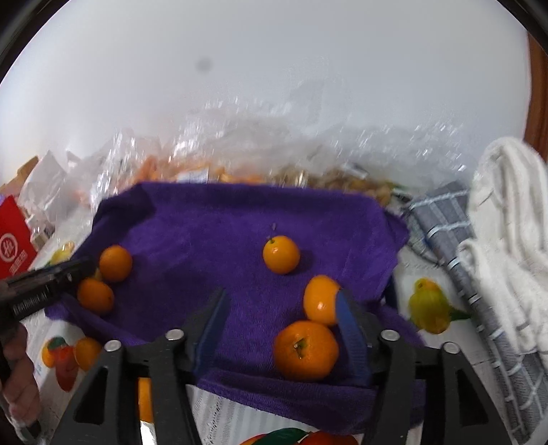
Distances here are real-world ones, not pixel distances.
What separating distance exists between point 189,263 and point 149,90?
0.346 meters

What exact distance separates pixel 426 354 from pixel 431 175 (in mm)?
250

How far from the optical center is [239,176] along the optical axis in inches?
11.20

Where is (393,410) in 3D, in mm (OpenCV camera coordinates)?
(31, 49, 36)

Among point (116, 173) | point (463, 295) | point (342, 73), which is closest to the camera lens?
point (463, 295)

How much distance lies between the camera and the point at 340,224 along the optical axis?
23.7 cm

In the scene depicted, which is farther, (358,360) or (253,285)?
(253,285)

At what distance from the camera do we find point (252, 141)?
290 millimetres

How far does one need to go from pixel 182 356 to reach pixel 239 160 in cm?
26.3

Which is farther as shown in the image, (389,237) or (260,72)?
(260,72)

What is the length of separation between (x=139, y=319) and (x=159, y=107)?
36.5cm

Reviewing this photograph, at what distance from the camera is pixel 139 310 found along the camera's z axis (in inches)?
6.49

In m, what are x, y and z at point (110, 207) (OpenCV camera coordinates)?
(-0.215, -0.023, 0.232)

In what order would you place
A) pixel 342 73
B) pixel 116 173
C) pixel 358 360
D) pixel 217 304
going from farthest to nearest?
pixel 116 173
pixel 342 73
pixel 217 304
pixel 358 360

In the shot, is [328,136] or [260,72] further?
[260,72]

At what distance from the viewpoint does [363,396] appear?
3.32 inches

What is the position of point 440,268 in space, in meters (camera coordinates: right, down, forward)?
(0.186, 0.048, 0.193)

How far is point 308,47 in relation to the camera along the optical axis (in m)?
0.250

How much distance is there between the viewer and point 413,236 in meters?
0.230

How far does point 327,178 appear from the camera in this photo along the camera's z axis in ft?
0.868

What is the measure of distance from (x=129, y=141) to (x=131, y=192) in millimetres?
122

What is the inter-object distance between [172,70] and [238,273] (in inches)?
14.24

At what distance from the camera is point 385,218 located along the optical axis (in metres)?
0.206
